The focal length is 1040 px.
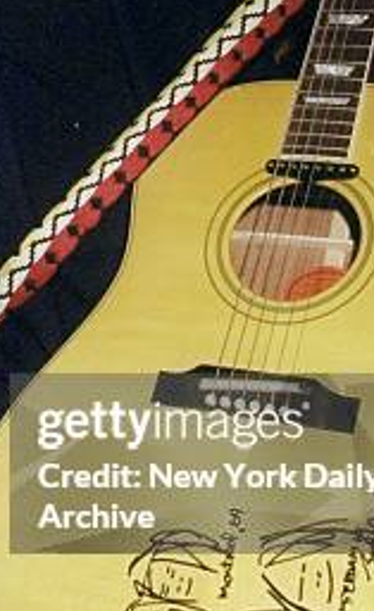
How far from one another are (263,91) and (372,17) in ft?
0.53

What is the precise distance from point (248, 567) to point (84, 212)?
45 cm

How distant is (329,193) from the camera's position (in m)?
1.21

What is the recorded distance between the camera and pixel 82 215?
1.19m

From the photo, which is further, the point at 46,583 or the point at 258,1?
the point at 258,1

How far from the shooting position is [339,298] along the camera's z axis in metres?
1.09

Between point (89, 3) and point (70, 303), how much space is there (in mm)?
418

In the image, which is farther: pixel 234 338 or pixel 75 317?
pixel 75 317

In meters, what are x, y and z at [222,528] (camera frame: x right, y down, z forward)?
(0.03, 0.21, 0.99)

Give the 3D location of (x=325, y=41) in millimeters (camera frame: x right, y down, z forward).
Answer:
(171, -327, 1268)

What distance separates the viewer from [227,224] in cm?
119

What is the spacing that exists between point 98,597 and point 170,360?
244mm

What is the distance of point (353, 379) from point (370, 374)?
0.02m

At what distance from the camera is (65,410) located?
108 centimetres

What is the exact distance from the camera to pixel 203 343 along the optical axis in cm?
109

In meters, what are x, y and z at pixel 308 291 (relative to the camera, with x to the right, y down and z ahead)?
(0.14, -0.02, 1.18)

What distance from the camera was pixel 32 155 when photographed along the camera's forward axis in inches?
52.7

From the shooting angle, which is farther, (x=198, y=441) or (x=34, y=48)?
(x=34, y=48)

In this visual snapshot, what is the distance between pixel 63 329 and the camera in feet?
4.29

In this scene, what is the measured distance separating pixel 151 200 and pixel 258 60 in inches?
14.0

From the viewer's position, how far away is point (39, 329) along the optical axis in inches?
50.9
